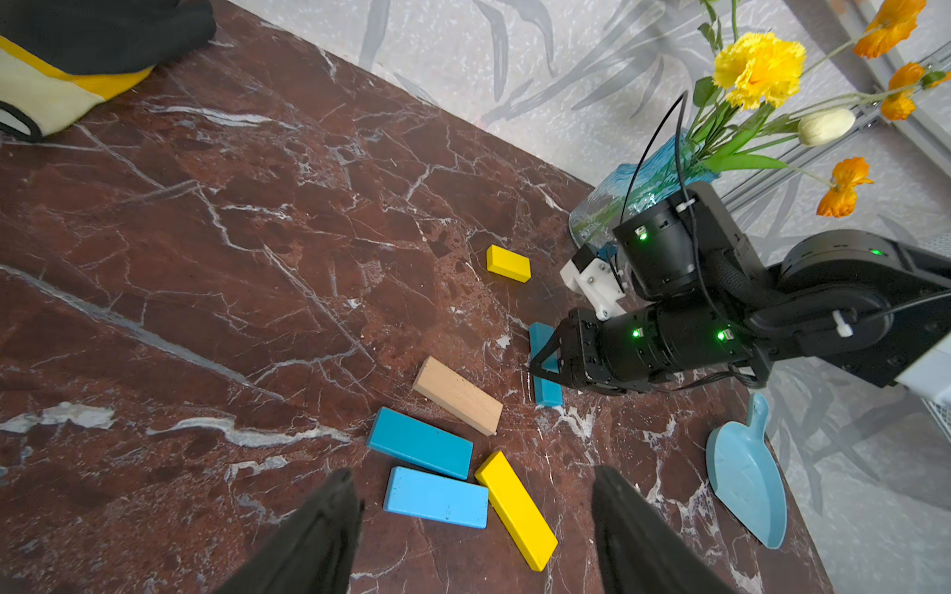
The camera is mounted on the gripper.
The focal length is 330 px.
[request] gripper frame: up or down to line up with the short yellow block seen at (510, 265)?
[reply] Shift down.
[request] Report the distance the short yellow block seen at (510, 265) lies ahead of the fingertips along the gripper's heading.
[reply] 344 millimeters forward.
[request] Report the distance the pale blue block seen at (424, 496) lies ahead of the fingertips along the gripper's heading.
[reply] 107 millimeters forward.
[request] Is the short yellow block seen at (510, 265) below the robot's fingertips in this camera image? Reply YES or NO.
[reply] NO.
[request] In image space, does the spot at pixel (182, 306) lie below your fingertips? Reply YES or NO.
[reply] NO.
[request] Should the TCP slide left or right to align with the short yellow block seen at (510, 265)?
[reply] Right, as far as I can tell.
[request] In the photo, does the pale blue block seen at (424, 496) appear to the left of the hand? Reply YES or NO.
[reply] YES
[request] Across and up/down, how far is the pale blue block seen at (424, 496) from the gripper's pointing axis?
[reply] The gripper should go 39 millimeters left and 166 millimeters down.
